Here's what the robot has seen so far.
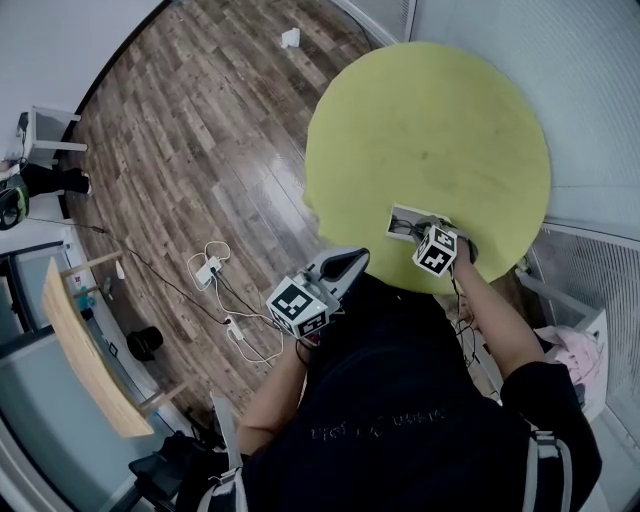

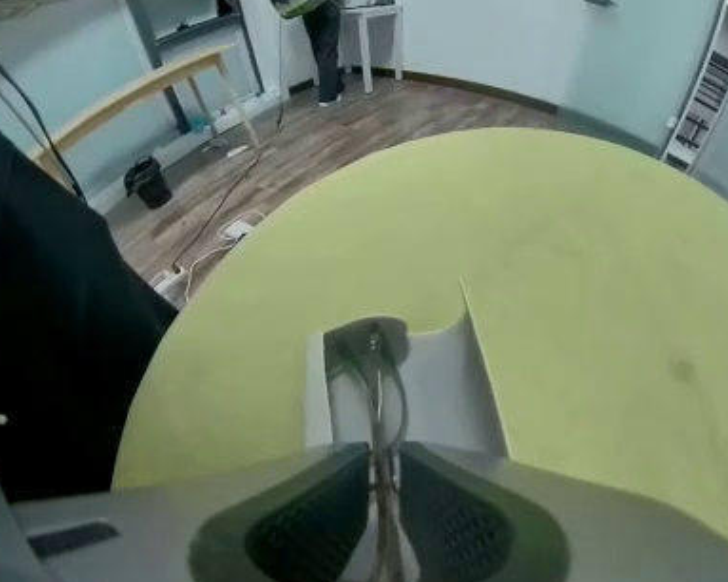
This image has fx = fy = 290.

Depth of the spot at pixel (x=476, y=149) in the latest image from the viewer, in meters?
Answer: Maybe 0.31 meters.
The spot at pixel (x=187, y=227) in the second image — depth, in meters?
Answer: About 1.49 meters.
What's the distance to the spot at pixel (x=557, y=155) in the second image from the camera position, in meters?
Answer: The depth is 0.29 meters.
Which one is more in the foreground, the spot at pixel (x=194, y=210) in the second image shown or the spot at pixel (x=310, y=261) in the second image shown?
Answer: It looks like the spot at pixel (x=310, y=261) in the second image shown is nearer.
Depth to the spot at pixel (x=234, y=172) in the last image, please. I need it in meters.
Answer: The depth is 1.77 meters.
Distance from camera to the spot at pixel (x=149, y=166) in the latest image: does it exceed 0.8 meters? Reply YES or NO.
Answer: YES.
